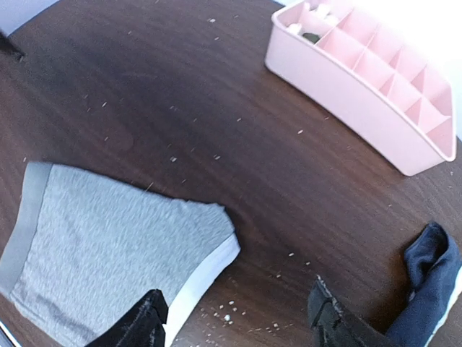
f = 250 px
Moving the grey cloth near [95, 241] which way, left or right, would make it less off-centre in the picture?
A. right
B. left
A.

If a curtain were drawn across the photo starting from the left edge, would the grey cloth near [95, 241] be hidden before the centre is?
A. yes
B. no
A.

